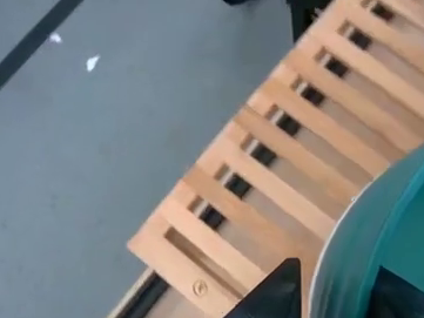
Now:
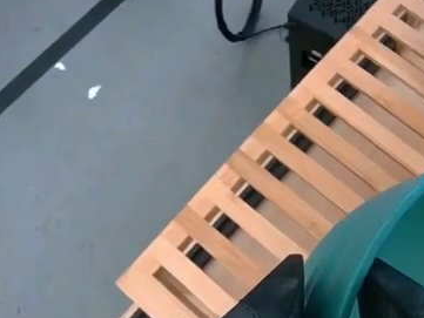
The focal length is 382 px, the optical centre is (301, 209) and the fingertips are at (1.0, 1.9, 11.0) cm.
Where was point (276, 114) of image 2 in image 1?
[284, 66]
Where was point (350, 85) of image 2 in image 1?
[362, 33]
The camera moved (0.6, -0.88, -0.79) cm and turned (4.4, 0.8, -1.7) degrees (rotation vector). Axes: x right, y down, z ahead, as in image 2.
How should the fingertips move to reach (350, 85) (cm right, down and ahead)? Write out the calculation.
Same point in image 1: (362, 33)
Lens distortion: small
Without the rotation = (362, 33) rotated by (-4.4, -0.8, 1.7) degrees = (359, 69)
Disparity in y = 69 - 85 = -16 px
Pixels from centre = 69 - 209 = -140 px
Depth = (focal length × move down - pixels from centre × move ahead) / disparity = (382 × (-0.88) - (-140) × (-0.79)) / (-16) = (-336.16 - 110.6) / (-16) = -446.76 / (-16) = 27.9 cm
Right of the camera = (x - centre x) × depth / focal length = (350 - 301) × 27.9 / 382 = 3.6 cm
Down from the camera = (y - centre y) × depth / focal length = (85 - 209) × 27.9 / 382 = -9.1 cm
Offset = (right, down, depth) - fingertips = (3.6, -9.1, 27.9) - (1.0, 1.9, 11.0) = (2.6, -11.0, 16.9) cm
Would closing now pinch that exact spot? no
